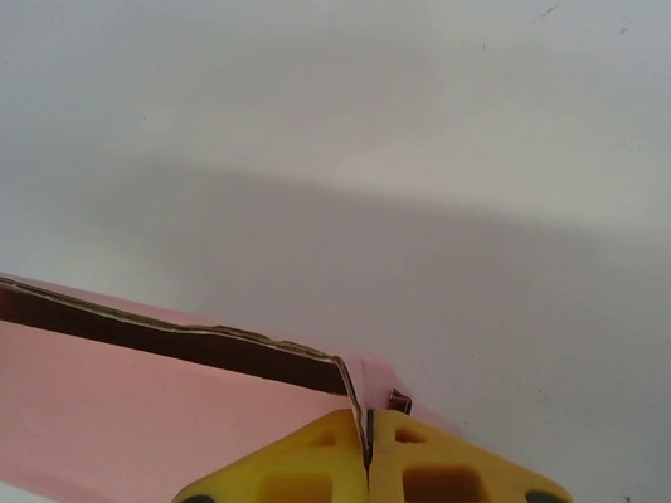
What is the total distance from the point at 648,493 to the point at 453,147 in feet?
0.54

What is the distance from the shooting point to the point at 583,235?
20.1 centimetres

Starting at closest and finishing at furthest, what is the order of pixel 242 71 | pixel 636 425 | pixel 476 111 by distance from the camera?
pixel 636 425
pixel 476 111
pixel 242 71

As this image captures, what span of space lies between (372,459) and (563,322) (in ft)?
0.47

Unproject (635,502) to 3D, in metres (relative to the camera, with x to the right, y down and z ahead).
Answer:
(0.101, 0.084, 0.157)

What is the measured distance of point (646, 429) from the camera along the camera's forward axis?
0.540 feet

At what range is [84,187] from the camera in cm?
32.0

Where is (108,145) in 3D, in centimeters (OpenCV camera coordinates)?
(-14.9, -7.0, 33.1)

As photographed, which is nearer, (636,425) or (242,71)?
(636,425)

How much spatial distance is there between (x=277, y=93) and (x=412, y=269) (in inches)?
5.84

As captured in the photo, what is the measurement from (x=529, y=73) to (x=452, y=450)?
22.6 cm

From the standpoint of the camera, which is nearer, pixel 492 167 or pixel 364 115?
pixel 492 167

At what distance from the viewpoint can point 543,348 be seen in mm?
188

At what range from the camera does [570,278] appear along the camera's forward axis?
0.642 feet

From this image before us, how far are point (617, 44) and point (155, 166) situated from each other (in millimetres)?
266

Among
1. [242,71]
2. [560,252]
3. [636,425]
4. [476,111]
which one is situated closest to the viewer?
[636,425]

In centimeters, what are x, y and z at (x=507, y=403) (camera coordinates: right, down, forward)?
(6.6, 5.8, 18.4)

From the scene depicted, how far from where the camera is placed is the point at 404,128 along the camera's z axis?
257mm

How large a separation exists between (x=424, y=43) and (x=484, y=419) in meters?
0.21

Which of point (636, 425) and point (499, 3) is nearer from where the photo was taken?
point (636, 425)

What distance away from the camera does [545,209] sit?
0.695ft

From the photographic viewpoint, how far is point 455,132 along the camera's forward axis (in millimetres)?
245

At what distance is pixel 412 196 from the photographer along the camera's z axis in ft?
0.78
